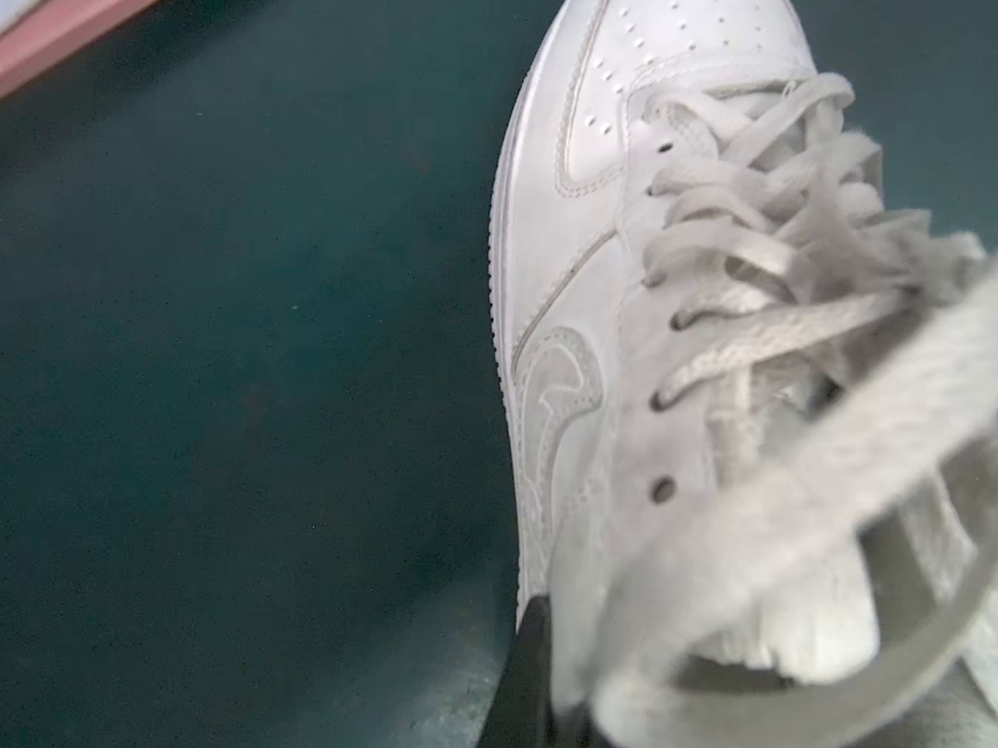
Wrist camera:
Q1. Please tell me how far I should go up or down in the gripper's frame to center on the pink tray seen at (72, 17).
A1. up 0.106 m

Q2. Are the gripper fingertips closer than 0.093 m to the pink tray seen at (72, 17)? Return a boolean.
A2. false

